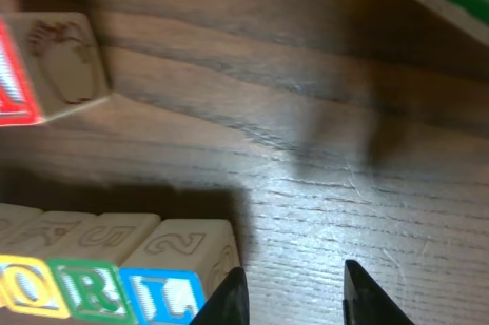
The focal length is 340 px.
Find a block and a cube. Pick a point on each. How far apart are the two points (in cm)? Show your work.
Block: at (27, 69), depth ≈ 9.1 cm
Cube: at (95, 247), depth ≈ 12.3 cm
Difference in the image plane ≈ 5.5 cm
Depth difference = 12.3 - 9.1 = 3.2 cm
Straight-line distance = √(difference in the image plane² + depth difference²) = √(5.5² + 3.2²) = 6.4 cm
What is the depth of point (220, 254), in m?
0.124
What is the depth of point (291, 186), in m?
0.121
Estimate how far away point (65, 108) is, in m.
0.103
